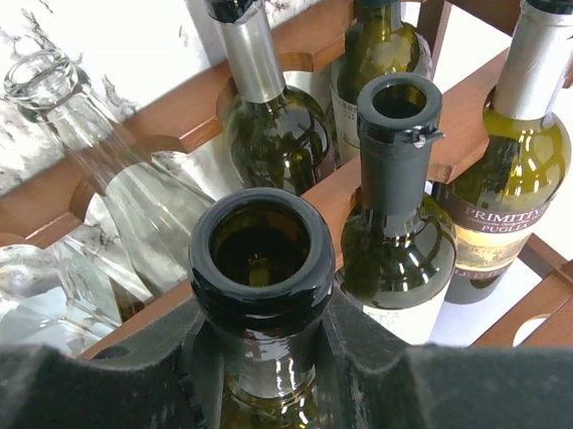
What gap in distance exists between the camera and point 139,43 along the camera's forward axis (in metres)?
0.212

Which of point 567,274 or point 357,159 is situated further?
point 567,274

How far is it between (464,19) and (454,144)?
0.818 feet

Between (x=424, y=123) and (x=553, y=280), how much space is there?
330 mm

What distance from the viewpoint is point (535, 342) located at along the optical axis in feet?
0.109

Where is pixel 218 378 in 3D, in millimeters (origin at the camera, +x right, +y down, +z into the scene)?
(-16, 40, 95)

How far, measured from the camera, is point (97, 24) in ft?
0.630

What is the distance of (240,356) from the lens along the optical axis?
0.095m

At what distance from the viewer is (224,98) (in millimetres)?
239

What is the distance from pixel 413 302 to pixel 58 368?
0.206 m

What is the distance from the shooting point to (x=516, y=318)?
360 millimetres

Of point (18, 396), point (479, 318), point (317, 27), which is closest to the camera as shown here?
point (18, 396)

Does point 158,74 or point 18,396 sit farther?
point 158,74

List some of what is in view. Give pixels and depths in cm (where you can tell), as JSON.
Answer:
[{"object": "reddish-brown wooden wine rack", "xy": [463, 149], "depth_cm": 19.7}, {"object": "clear glass bottle", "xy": [114, 180]}, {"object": "dark green glass wine bottle", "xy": [261, 260]}]

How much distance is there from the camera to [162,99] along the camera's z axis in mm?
242

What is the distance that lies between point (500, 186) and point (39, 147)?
0.266 meters

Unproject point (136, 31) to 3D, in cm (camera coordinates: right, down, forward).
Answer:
(-8.0, -9.7, 20.7)

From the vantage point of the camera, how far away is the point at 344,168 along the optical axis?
200 mm
